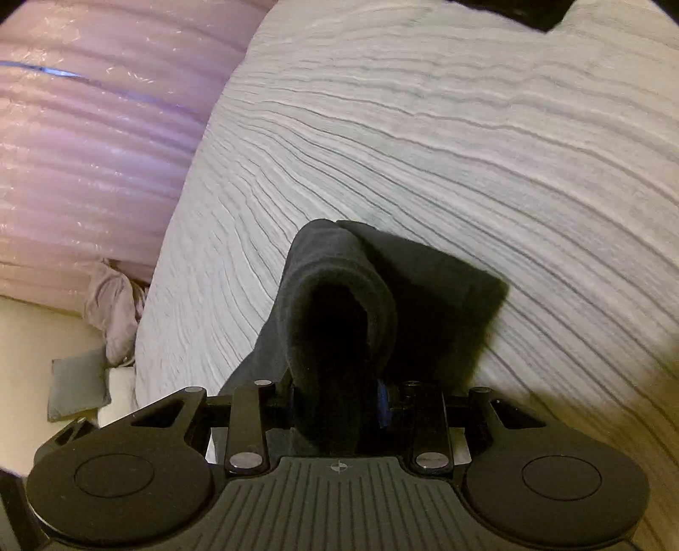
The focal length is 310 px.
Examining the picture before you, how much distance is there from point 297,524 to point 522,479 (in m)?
0.044

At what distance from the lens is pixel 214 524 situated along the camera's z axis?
39 millimetres

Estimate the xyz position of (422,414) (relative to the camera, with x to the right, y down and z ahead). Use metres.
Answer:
(0.025, 0.033, 0.074)

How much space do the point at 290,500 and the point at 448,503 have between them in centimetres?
2.9

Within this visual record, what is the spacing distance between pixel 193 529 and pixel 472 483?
2.03 inches

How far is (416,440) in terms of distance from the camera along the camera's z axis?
0.064m

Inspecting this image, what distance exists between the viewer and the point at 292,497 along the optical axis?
48 millimetres

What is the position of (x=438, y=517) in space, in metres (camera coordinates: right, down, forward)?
(0.019, 0.040, 0.041)

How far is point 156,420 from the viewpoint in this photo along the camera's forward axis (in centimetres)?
7.2

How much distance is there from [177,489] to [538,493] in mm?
69

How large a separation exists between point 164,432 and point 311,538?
4.5 centimetres

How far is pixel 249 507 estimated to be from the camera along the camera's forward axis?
44 millimetres

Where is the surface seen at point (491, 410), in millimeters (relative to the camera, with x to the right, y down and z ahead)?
(45, 33, 73)

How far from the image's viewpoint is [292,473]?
0.180 feet

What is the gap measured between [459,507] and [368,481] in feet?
0.062

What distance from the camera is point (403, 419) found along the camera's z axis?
8.1cm

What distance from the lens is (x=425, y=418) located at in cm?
7.2

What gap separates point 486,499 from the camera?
43 millimetres
